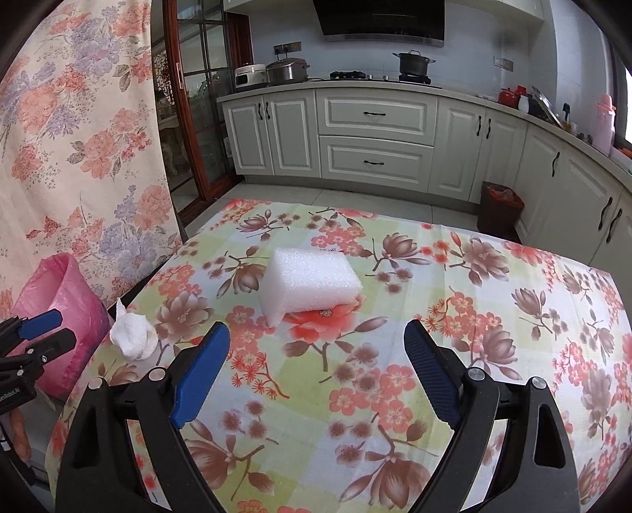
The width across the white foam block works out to 6 cm.
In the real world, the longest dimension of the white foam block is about 10 cm.
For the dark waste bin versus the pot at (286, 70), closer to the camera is the dark waste bin.
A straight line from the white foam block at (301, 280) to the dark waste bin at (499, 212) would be 137 cm long.
